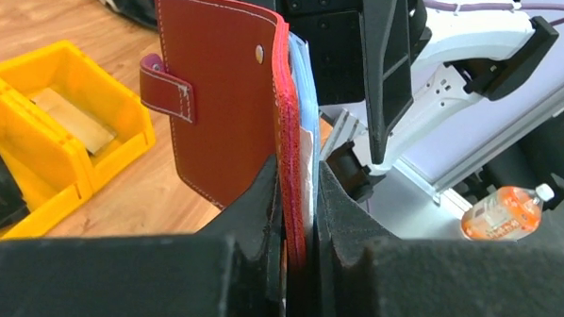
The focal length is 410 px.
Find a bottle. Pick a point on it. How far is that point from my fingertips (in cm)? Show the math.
Where the fingertips would meet: pixel (303, 163), depth ≈ 14.9 cm
Bottle: pixel (505, 217), depth ≈ 85.5 cm
Ahead = object depth − fingertip depth = 85.5 − 14.9 = 70.6 cm
Right of the fingertips ≈ 42.3 cm
Down from the fingertips ≈ 20.3 cm
Straight-line distance = √(ahead² + right² + down²) = √(70.6² + 42.3² + 20.3²) = 84.8 cm
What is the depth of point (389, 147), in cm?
59.4
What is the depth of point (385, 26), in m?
0.174
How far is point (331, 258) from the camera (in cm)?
7.0
